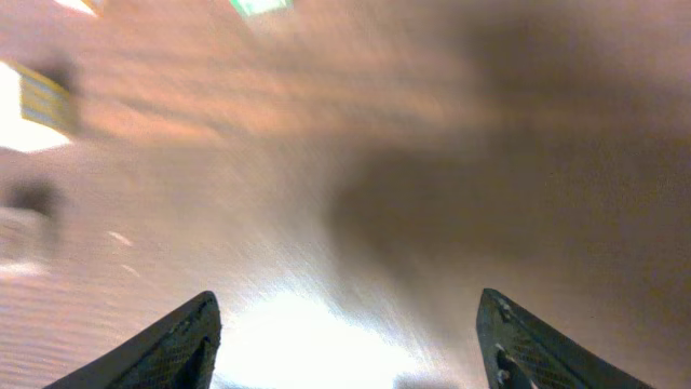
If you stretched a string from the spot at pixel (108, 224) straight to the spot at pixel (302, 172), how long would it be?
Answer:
107 millimeters
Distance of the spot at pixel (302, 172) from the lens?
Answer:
170 millimeters
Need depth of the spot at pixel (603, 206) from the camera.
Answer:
149 millimeters
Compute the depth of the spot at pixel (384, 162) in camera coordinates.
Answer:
165 millimeters
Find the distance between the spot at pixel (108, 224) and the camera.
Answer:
181 millimeters
